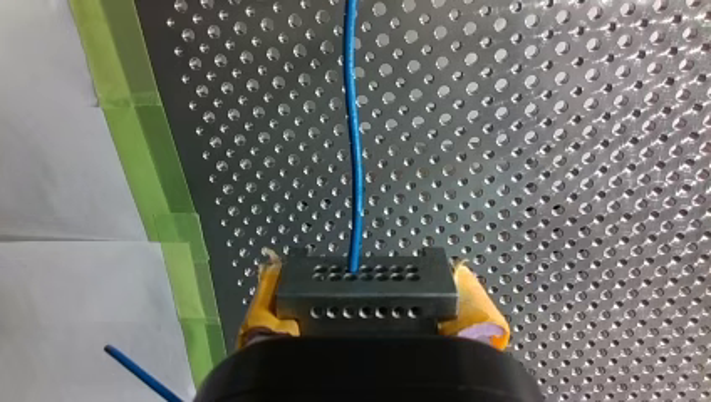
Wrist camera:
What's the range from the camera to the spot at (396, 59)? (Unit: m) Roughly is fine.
0.36 m

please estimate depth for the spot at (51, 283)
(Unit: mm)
486 mm

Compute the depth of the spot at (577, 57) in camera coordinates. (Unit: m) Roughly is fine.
0.35 m

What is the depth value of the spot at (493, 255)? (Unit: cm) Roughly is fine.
41 cm

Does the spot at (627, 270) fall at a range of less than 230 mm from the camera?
no

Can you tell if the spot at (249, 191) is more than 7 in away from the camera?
yes

